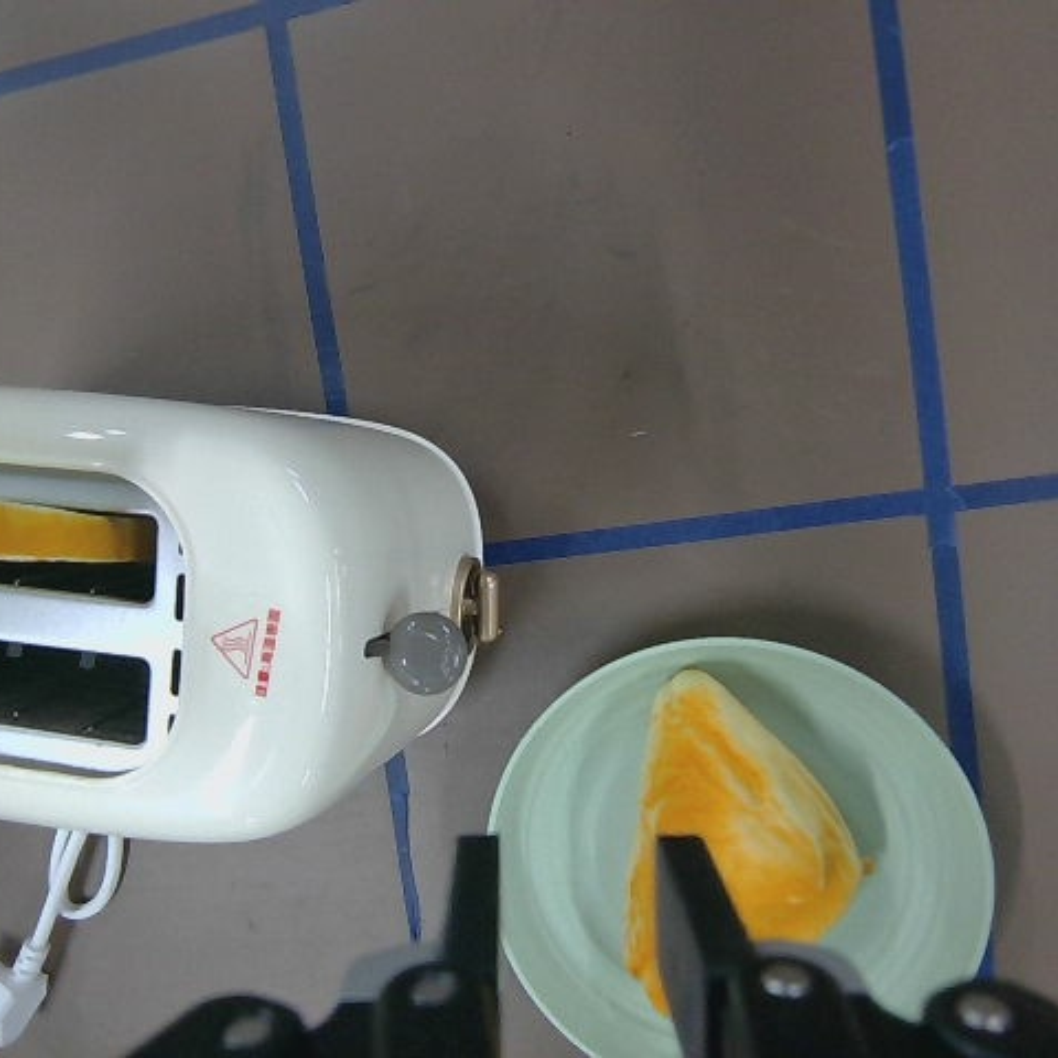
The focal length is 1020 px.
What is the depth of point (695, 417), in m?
0.410
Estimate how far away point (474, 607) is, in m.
0.378
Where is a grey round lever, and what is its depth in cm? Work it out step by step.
Location: (424, 649)
Edges: (395, 625), (453, 682)
Size in pixels = √((453 − 395)² + (682 − 625)²) = 81 px
True size ≈ 2.3 cm
Distance from the camera = focal length × true size / size in pixels = 1020 × 2.3 / 81 = 29.0 cm
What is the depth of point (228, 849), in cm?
47.7
